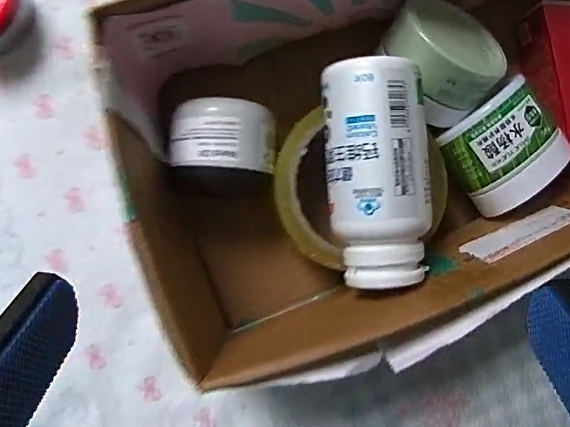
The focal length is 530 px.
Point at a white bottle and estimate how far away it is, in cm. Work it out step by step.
Location: (374, 127)
Edges: (368, 57), (387, 289)
Size in pixels = sqrt((387 - 368)^2 + (289 - 57)^2) = 233 px
Real size ≈ 11.0 cm
Distance from the camera = focal length * real size / size in pixels = 530 * 11.0 / 233 = 25.0 cm
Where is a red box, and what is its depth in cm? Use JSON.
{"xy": [564, 64], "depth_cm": 29.6}
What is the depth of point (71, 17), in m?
0.314
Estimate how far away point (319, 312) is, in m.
0.261
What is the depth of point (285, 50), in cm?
31.1
